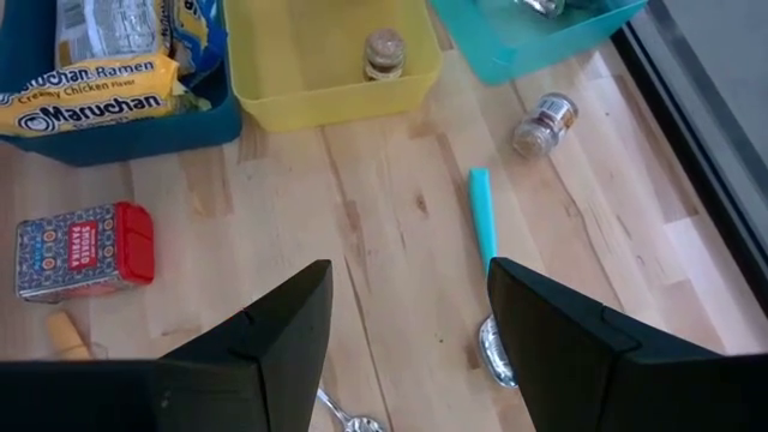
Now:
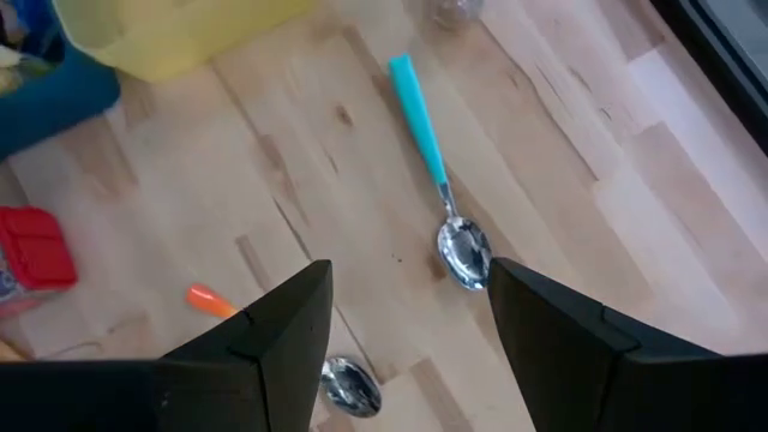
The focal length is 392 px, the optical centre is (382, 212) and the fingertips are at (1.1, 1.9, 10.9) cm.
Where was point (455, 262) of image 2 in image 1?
[493, 357]
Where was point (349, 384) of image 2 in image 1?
out of view
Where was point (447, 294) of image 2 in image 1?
[476, 383]
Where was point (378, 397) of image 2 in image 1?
out of view
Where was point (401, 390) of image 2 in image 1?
out of view
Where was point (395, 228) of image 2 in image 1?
[444, 312]
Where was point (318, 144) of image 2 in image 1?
[394, 221]
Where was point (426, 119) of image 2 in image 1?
[491, 225]
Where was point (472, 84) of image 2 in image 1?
[533, 205]
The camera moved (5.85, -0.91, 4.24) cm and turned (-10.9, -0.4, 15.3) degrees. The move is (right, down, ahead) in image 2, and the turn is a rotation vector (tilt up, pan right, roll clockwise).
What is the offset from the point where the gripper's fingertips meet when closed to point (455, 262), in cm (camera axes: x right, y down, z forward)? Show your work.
Match in image 1: (493, 357)
Lens distortion: small
Without the rotation = (493, 357) rotated by (10.9, 0.4, -15.3) degrees = (514, 245)
Disparity in x = 514 - 455 = 59 px
Pixels from centre = 514 - 382 = 132 px
Depth = (focal length * move right - pixels from centre * move ahead) / disparity = (392 * 5.85 - 132 * 4.24) / 59 = (2293.2 - 559.68) / 59 = 1733.52 / 59 = 29.4 cm
Right of the camera = (x - centre x) * depth / focal length = (455 - 382) * 29.4 / 392 = 5.5 cm
Down from the camera = (y - centre y) * depth / focal length = (262 - 212) * 29.4 / 392 = 3.8 cm
From the fingertips = (right, down, depth) - fingertips = (5.5, 3.8, 29.4) - (1.1, 1.9, 10.9) = (4.4, 1.9, 18.5) cm
Between the fingers? no
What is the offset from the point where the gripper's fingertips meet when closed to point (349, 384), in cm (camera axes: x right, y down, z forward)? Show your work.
Match in image 1: out of view, so can't triangulate
Estimated depth ≈ 27.9 cm
Right of the camera = (x - centre x) * depth / focal length = (349 - 382) * 27.9 / 392 = -2.3 cm
Down from the camera = (y - centre y) * depth / focal length = (384 - 212) * 27.9 / 392 = 12.2 cm
From the fingertips = (right, down, depth) - fingertips = (-2.3, 12.2, 27.9) - (1.1, 1.9, 10.9) = (-3.4, 10.3, 17.0) cm
Between the fingers? no
